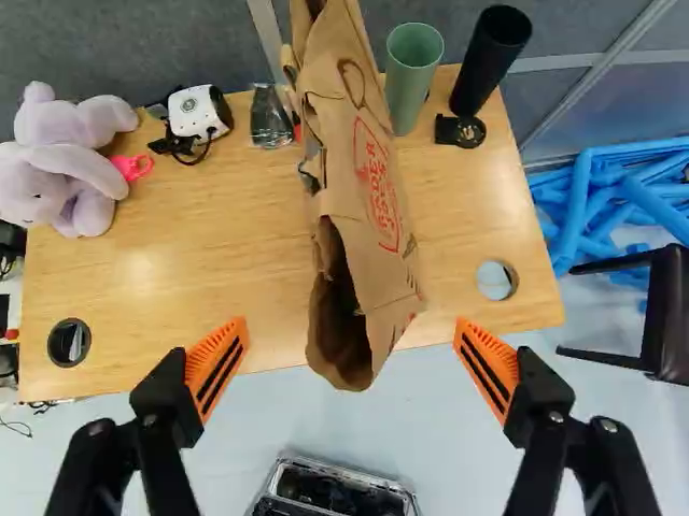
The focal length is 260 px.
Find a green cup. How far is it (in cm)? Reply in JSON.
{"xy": [413, 74], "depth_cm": 39.6}
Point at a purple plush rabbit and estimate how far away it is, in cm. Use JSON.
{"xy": [66, 162], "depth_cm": 39.6}
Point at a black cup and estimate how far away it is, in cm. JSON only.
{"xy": [489, 58], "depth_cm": 41.8}
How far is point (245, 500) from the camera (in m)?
1.038
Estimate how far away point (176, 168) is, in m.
0.544
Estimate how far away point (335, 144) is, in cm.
21.7
